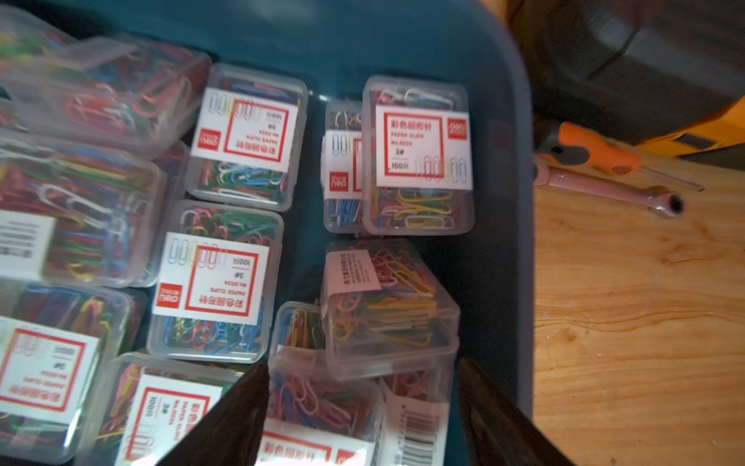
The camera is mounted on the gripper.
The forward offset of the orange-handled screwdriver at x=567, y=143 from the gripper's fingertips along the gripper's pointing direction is 11 cm.
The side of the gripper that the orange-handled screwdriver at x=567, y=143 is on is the right.
